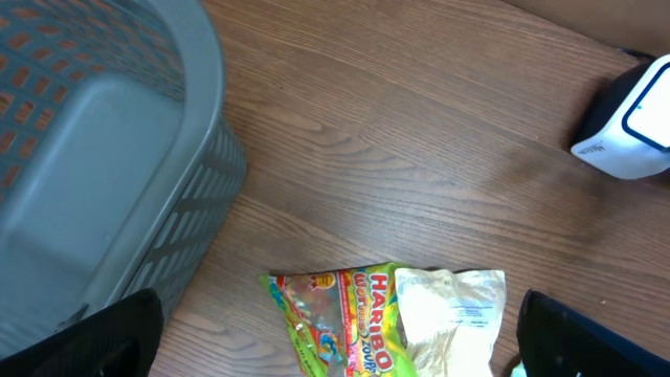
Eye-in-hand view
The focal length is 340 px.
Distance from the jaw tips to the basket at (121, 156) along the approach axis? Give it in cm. 33.0 cm or so.
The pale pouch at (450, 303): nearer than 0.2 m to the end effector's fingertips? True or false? false
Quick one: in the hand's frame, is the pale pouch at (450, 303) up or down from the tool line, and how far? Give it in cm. The up/down move of the end effector in its own frame that lines it up with the pale pouch at (450, 303) is 21.0 cm down.
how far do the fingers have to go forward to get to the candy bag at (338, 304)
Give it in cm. 22.3 cm from the fingertips.
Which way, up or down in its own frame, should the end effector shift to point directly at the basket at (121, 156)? In gripper coordinates, the vertical direction toward the basket at (121, 156) is down.
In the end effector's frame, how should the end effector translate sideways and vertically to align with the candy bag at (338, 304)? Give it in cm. The in-plane displacement from the gripper axis to the candy bag at (338, 304) amounts to 0.2 cm to the right and 21.7 cm down.
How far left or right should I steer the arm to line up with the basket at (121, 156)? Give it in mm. 272 mm to the left to line up with the basket at (121, 156).
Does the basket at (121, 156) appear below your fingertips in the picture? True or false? False.
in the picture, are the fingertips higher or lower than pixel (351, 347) The fingertips are higher in the picture.
